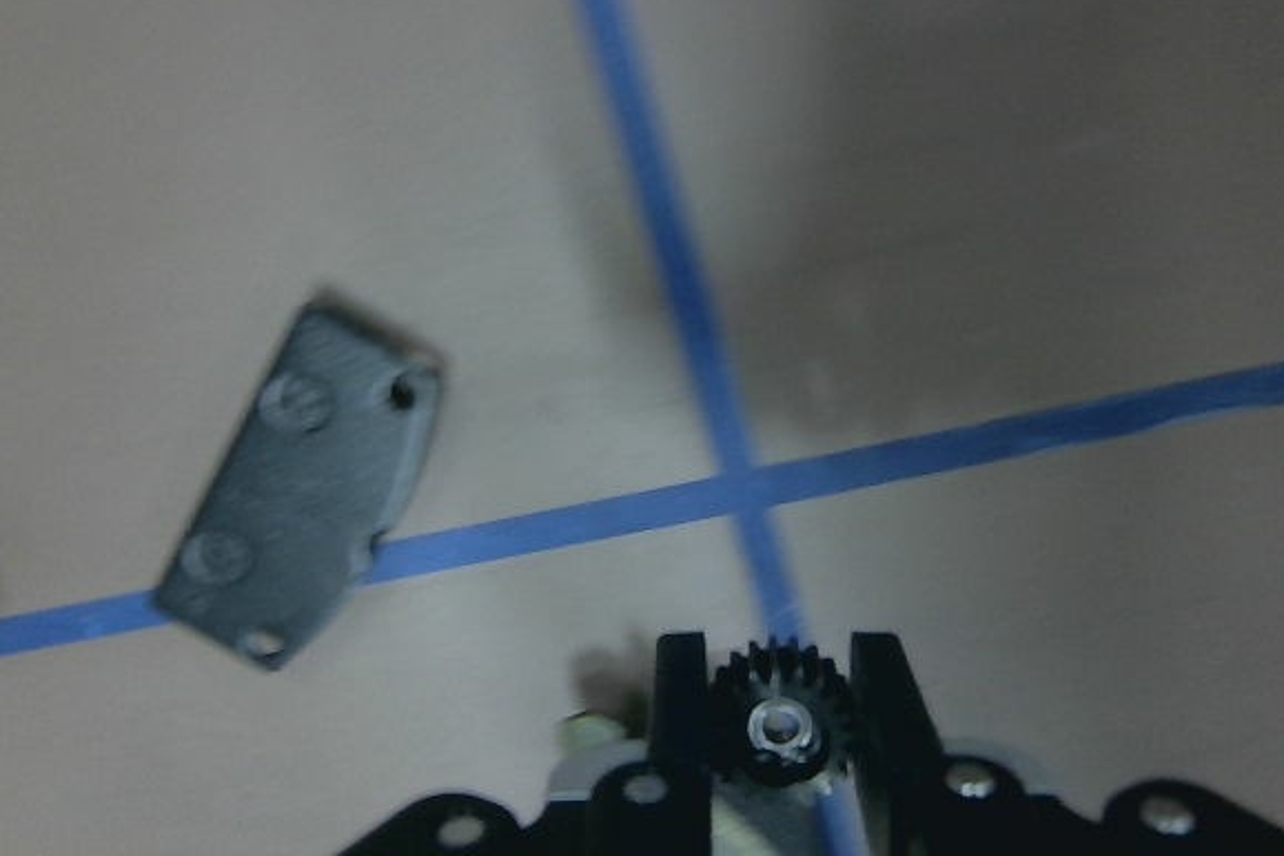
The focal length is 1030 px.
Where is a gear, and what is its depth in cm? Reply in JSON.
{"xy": [783, 706], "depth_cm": 14.2}
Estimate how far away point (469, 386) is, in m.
0.239
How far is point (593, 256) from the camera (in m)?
0.232
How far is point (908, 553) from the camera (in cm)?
24.3
